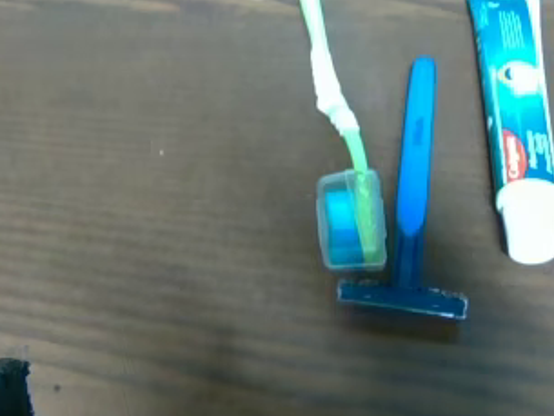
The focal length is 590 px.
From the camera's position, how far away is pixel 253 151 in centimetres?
24.1

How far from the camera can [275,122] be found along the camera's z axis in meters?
0.247

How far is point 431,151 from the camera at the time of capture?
23.3 centimetres

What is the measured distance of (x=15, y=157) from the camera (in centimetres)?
25.1

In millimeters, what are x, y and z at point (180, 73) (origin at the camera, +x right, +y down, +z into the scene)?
(-43, -61, 267)

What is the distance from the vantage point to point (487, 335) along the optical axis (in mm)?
195

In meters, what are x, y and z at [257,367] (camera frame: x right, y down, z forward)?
(-0.006, 0.052, 0.197)

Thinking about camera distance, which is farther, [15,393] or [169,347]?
[169,347]

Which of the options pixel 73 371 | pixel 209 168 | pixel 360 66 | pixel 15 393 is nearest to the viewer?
pixel 15 393

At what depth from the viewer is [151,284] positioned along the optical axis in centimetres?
21.6

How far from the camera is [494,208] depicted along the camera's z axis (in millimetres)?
219

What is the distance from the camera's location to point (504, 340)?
0.194 m

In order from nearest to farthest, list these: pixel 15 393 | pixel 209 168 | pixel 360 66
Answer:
pixel 15 393 < pixel 209 168 < pixel 360 66

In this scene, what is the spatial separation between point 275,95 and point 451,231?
0.095 meters

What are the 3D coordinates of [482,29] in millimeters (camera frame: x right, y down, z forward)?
(89, -77, 248)

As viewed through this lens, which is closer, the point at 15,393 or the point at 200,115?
the point at 15,393

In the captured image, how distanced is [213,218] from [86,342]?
0.062m

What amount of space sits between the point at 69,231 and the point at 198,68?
9.3 centimetres

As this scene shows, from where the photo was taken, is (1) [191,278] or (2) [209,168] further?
(2) [209,168]

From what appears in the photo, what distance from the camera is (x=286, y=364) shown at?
19.7cm

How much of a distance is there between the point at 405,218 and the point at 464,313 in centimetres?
3.8

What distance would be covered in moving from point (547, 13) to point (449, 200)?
0.117 meters

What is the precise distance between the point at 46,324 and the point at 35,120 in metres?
0.096
